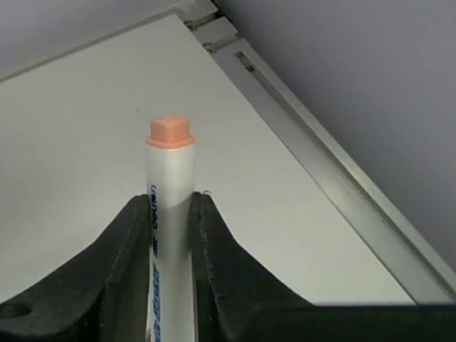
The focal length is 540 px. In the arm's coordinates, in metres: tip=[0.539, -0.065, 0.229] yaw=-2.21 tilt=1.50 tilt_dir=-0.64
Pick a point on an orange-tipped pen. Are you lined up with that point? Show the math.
Orange-tipped pen: pixel (167, 166)
Where the gripper would land, going straight down: (171, 209)
Error right in the picture: about -0.002 m
Error up in the picture: about 0.002 m
Picture right, in the arm's axes = (cos(yaw), sin(yaw)) = (cos(-2.21), sin(-2.21)) = (-0.597, -0.803)
Picture up, in the arm's axes = (-sin(yaw), cos(yaw)) = (0.803, -0.597)
Move = error right * picture right + error up * picture up = -0.002 * (-0.597, -0.803) + 0.002 * (0.803, -0.597) = (0.003, 0.000) m
New position = tip + move = (0.539, -0.065) + (0.003, 0.000) = (0.542, -0.065) m
Length of the move = sqrt(0.003^2 + 0.000^2) = 0.003 m
Lined up (within 0.02 m)? 0.003 < 0.02, so yes
